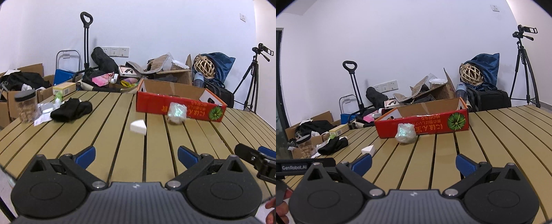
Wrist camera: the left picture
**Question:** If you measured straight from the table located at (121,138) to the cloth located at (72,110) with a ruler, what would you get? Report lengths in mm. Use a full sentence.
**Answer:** The cloth located at (72,110) lies at a distance from the table located at (121,138) of about 172 mm.

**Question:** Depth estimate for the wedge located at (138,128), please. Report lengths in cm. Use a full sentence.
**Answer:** The wedge located at (138,128) sits 32.9 cm from the camera.

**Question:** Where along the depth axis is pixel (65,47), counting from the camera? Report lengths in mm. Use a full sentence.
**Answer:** Measured from the camera, pixel (65,47) is 1033 mm away.

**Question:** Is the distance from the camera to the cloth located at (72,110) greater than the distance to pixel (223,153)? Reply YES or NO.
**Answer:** YES.

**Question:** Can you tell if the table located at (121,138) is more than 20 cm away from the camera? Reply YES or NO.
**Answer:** YES.

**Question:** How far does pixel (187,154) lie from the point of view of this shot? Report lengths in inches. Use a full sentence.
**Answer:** The depth of pixel (187,154) is 4.4 in.

